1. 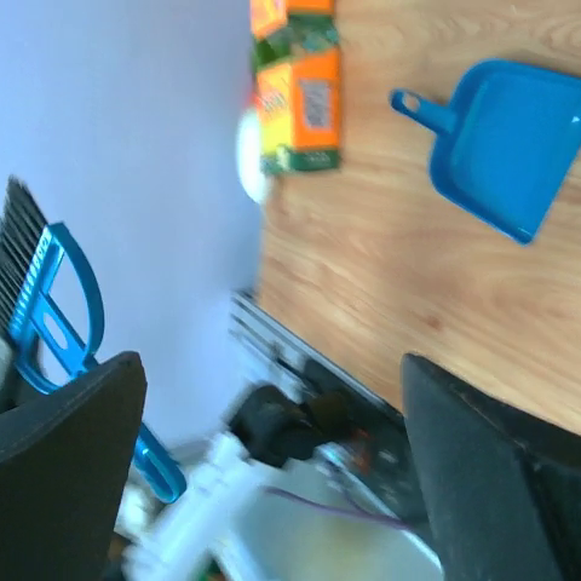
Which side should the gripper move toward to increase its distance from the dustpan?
left
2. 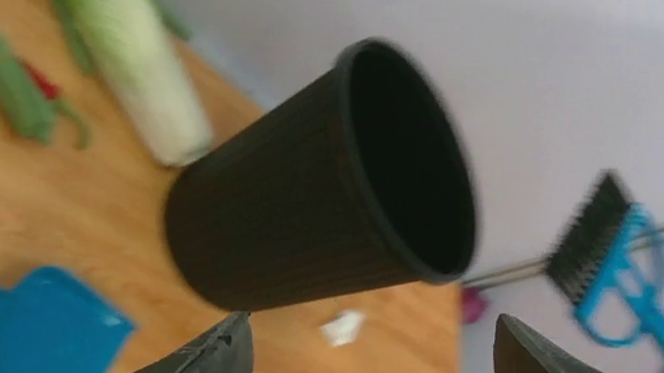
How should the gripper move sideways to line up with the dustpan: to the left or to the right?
left
